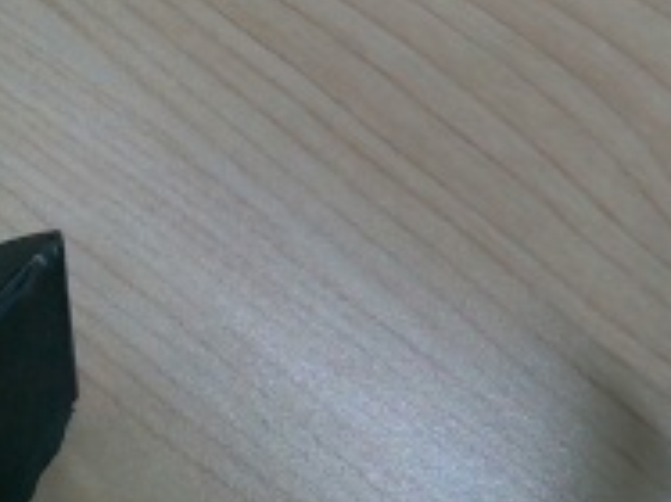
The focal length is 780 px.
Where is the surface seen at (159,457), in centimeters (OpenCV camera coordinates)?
(-2.4, 2.8, 10.5)

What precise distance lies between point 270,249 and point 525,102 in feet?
0.17

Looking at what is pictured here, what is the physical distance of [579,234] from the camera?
12.6 cm

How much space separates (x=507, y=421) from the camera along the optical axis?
0.11 m

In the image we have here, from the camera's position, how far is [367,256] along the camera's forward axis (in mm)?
121

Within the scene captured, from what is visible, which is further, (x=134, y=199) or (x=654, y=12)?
(x=654, y=12)

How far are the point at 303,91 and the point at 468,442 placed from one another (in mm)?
64

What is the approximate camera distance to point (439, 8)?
0.479 ft

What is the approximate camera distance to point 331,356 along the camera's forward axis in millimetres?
113

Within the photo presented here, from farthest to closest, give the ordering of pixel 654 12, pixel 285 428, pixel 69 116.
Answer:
pixel 654 12 > pixel 69 116 > pixel 285 428

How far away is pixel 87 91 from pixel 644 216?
0.10 meters

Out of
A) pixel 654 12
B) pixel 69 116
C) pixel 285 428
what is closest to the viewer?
pixel 285 428

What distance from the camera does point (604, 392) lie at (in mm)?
114

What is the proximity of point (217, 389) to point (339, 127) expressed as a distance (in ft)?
0.16

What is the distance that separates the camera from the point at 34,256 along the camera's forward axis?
8.2 cm

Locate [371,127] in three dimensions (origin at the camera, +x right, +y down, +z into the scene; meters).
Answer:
(0.006, -0.021, 0.132)

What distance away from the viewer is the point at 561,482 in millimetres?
108

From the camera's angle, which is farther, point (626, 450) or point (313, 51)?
point (313, 51)

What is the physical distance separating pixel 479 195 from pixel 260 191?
0.117 feet

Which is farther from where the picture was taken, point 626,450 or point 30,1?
point 30,1

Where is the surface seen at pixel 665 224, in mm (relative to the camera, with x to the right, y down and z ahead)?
(54, -4, 128)

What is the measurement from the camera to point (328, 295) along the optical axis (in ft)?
0.39

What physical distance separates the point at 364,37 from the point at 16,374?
3.56 inches
